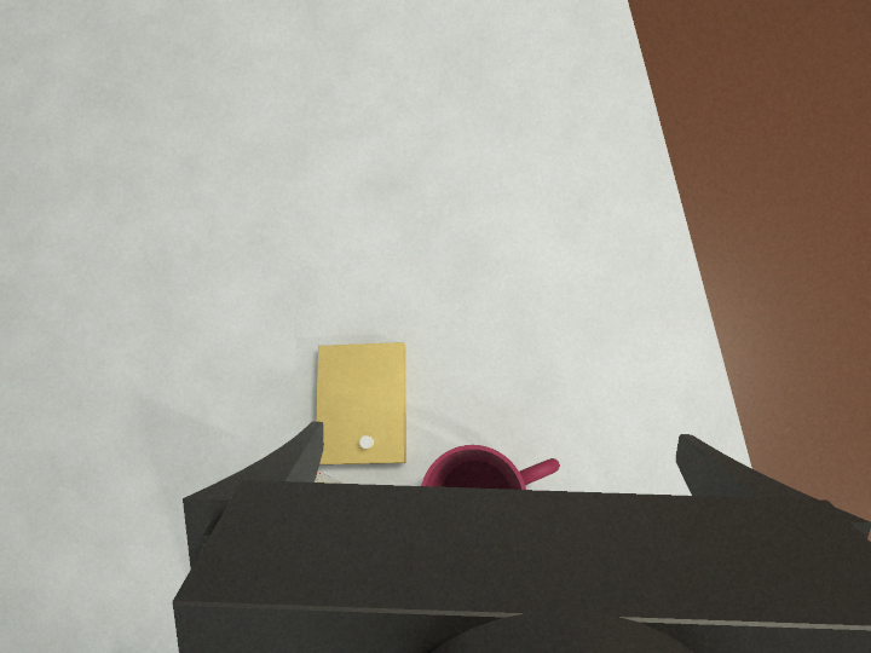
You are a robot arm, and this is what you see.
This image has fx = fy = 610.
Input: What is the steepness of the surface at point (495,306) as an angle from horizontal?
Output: Approximately 0 degrees
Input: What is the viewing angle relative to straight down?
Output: Approximately 15 degrees
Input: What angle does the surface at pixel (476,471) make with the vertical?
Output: Approximately 90 degrees
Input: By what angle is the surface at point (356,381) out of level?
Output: Approximately 0 degrees
